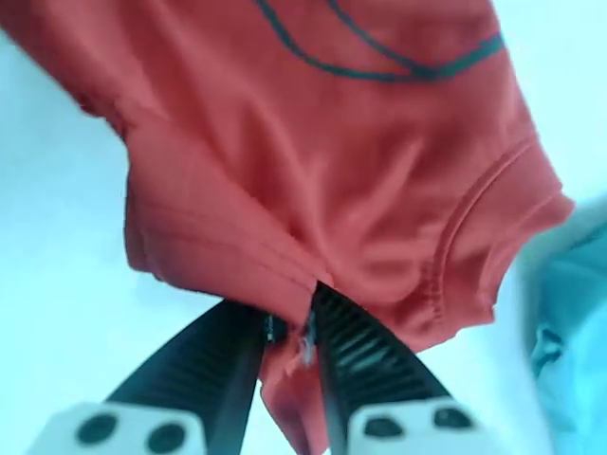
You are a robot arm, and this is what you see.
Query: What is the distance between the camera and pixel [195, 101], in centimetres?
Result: 14.0 cm.
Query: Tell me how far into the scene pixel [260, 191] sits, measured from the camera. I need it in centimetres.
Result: The camera is 14.9 cm from pixel [260, 191].
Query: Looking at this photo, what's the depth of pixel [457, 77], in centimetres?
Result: Around 14.9 cm.
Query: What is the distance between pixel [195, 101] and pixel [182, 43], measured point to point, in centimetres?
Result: 1.8 cm
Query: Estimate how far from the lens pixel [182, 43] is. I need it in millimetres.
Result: Roughly 135 mm from the viewpoint.
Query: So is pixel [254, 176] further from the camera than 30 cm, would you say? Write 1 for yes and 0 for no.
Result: 0
